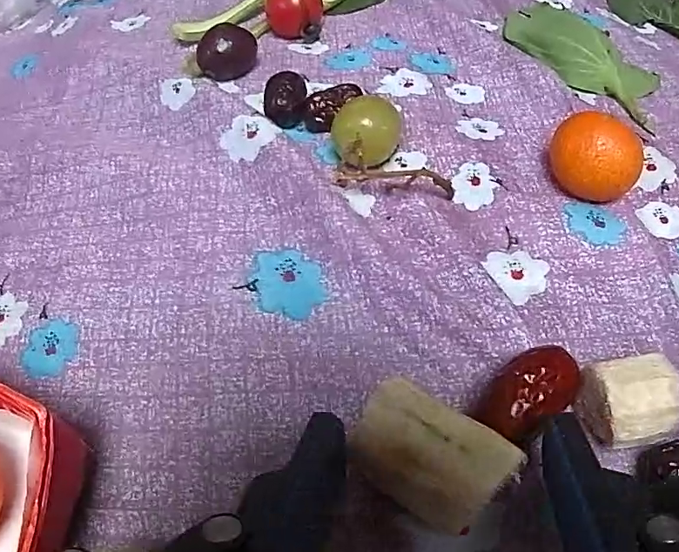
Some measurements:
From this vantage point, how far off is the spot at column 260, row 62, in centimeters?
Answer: I'd say 25.3 centimeters.
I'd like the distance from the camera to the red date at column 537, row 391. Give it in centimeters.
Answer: 12.3 centimeters, roughly.
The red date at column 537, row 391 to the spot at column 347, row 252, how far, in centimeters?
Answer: That's roughly 7.7 centimeters.
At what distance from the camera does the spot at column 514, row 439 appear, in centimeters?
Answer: The camera is 12.1 centimeters from the spot at column 514, row 439.
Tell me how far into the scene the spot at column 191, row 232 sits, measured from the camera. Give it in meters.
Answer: About 0.183 meters from the camera.
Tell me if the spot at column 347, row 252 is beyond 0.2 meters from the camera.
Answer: No
